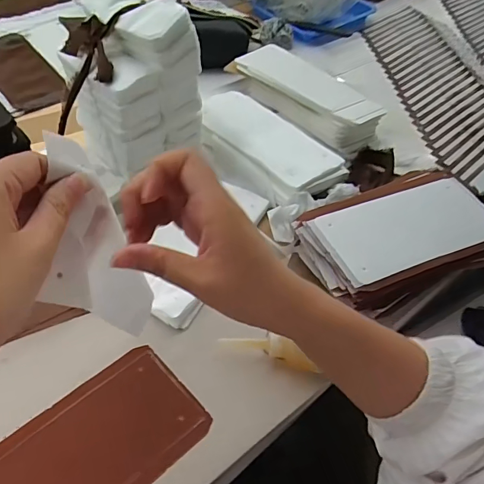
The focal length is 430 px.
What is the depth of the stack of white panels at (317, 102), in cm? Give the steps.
Endpoints: (243, 55), (373, 141)
Physical span ≈ 29.0 cm
Span in pixels = √((373 - 243)² + (141 - 55)²) = 156 px
Depth = focal length · physical span / span in pixels = 430 · 29.0 / 156 = 79.9 cm
